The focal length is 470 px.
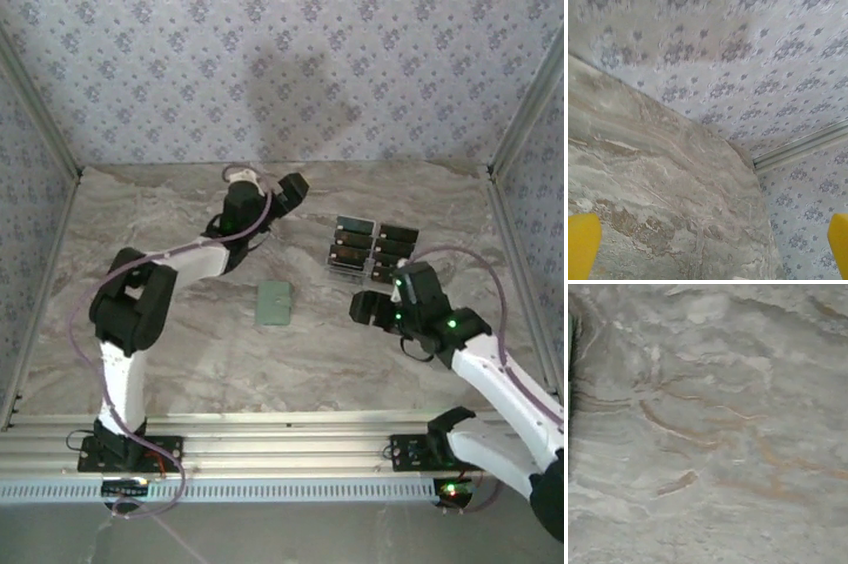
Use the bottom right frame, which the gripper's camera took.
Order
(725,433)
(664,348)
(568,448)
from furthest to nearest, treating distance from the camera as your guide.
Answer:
1. (568,448)
2. (664,348)
3. (725,433)

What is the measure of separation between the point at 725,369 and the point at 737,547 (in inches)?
3.47

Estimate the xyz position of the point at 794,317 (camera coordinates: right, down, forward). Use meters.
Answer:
(0.042, -0.051, 0.225)

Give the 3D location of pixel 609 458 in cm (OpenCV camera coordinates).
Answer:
(-5.4, 1.9, 26.3)

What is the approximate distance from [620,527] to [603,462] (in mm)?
37

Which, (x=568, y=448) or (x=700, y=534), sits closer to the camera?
(x=700, y=534)

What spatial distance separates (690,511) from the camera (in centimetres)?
23.9

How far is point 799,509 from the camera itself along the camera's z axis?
0.21 meters

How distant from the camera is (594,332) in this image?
0.28 meters

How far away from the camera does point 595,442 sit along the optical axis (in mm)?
269

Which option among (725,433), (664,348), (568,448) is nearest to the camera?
(725,433)

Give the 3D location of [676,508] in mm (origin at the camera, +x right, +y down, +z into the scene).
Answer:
(-16, 43, 243)

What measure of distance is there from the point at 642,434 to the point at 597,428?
30mm

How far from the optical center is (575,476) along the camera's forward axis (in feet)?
0.89

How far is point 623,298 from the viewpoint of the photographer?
0.887 ft

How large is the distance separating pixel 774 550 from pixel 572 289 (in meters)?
0.19

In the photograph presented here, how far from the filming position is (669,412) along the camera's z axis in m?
0.25

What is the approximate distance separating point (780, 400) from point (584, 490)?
12.4cm

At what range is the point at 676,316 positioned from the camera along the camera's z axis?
0.25 metres

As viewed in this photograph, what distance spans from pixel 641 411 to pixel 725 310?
0.07 meters

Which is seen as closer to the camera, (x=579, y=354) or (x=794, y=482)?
(x=794, y=482)

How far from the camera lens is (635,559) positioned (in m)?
0.25
